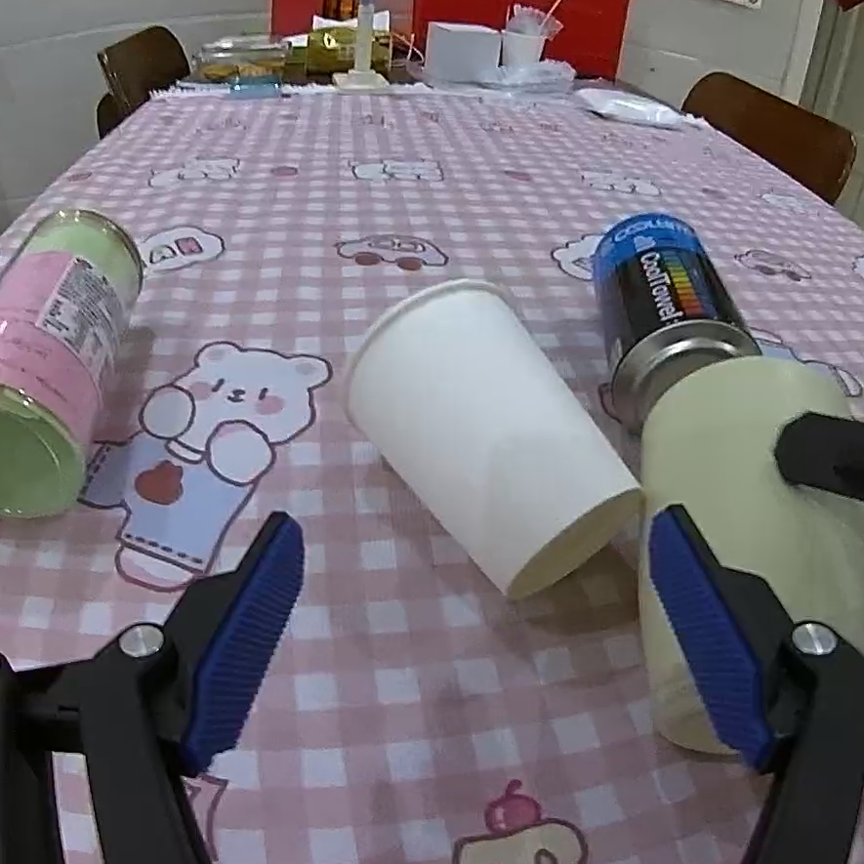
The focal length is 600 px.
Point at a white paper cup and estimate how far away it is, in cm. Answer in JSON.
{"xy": [489, 424], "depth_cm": 17.5}
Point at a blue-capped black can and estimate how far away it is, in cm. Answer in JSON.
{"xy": [665, 316], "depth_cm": 22.6}
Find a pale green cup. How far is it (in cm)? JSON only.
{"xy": [762, 492], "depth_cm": 14.2}
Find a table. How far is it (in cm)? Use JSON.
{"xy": [372, 199], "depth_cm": 43.5}
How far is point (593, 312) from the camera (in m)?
0.34
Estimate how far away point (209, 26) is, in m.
1.05
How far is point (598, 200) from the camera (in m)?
0.49
